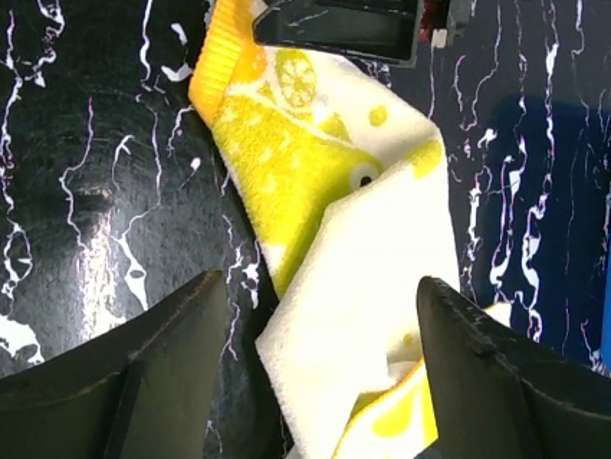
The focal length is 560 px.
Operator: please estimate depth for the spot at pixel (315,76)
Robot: 33.0 centimetres
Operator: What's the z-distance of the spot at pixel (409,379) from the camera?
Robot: 37.5 centimetres
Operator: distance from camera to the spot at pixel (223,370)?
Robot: 32.7 centimetres
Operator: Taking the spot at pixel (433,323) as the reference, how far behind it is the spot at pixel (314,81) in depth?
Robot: 19.6 centimetres
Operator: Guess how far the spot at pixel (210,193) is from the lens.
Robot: 31.1 centimetres
